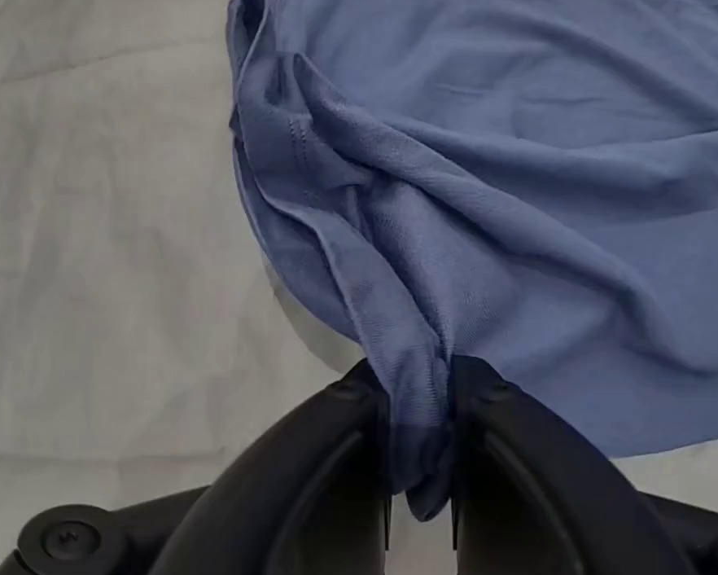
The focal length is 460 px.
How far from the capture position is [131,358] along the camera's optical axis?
0.174m

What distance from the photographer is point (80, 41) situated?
0.238 m

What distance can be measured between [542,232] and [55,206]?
0.221 meters

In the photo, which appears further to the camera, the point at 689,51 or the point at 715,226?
the point at 689,51

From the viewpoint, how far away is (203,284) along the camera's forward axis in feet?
0.608

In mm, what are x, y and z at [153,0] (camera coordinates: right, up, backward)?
(-147, 180, -251)

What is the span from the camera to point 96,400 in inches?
6.61

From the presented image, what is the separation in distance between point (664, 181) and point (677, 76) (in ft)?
0.301

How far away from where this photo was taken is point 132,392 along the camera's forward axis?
169 mm

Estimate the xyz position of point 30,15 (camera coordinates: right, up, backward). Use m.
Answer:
(-0.259, 0.178, -0.252)

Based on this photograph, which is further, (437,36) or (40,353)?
(437,36)

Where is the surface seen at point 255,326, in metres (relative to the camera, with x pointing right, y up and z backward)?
(-0.040, -0.016, -0.179)

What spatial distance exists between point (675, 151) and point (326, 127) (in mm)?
164

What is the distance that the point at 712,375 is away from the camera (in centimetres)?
15.0

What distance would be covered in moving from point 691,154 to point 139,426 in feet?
0.879

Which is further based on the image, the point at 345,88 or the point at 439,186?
the point at 345,88

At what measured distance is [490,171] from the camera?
17.7cm

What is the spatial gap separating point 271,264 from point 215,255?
2.8 cm

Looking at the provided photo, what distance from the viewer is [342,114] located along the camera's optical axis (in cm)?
17.8

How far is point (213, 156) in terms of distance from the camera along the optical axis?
8.11 inches

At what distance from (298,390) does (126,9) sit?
266mm
